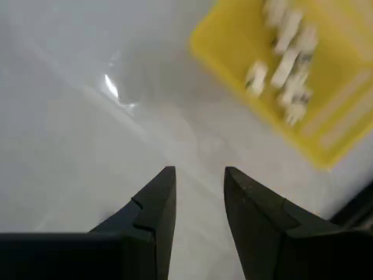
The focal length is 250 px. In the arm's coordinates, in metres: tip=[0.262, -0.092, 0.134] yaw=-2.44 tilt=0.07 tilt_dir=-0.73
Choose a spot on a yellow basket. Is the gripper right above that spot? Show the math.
Yellow basket: pixel (323, 86)
Going straight down, the gripper lands at: (194, 116)
Gap right in the image ≈ 0.120 m
Gap up in the image ≈ 0.029 m
Image right, in the arm's axes = (cos(yaw), sin(yaw)) = (cos(-2.44), sin(-2.44)) = (-0.764, -0.645)
Image up, in the arm's axes = (-sin(yaw), cos(yaw)) = (0.645, -0.764)
Move = gap right × image right + gap up × image up = 0.120 × (-0.764, -0.645) + 0.029 × (0.645, -0.764) = (-0.073, -0.100) m
Goal = tip + move = (0.262, -0.092) + (-0.073, -0.100) = (0.189, -0.192) m
Distance to move = √((-0.073)² + (-0.100)²) = 0.124 m
Lined up (within 0.02 m)? 0.124 ≥ 0.02, so no
